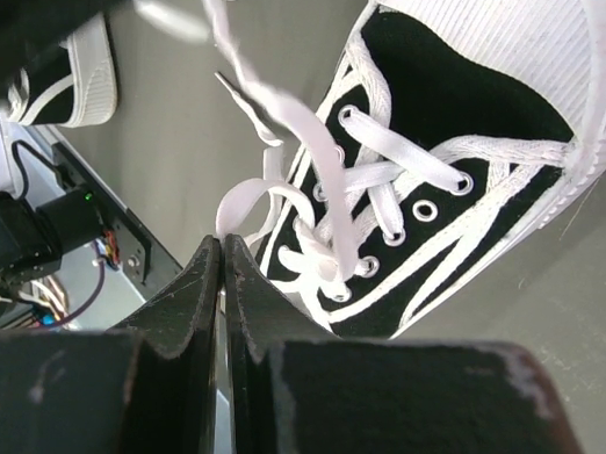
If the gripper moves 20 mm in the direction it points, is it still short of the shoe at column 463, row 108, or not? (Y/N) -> Y
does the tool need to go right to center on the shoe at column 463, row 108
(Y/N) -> Y
